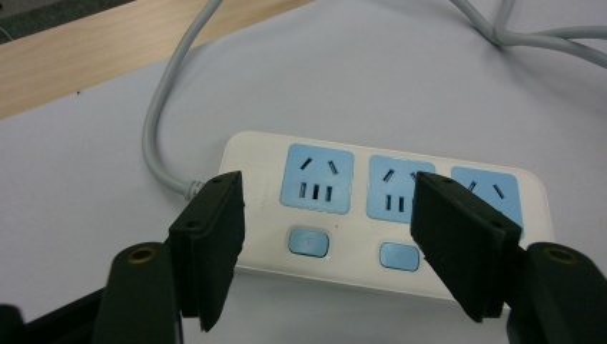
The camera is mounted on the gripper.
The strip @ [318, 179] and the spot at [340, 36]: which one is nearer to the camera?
the strip @ [318, 179]
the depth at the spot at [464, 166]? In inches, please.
around 6.4 in
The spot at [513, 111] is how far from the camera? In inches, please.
around 8.5 in
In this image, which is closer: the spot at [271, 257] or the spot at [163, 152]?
the spot at [271, 257]
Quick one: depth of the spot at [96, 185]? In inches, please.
around 7.3 in
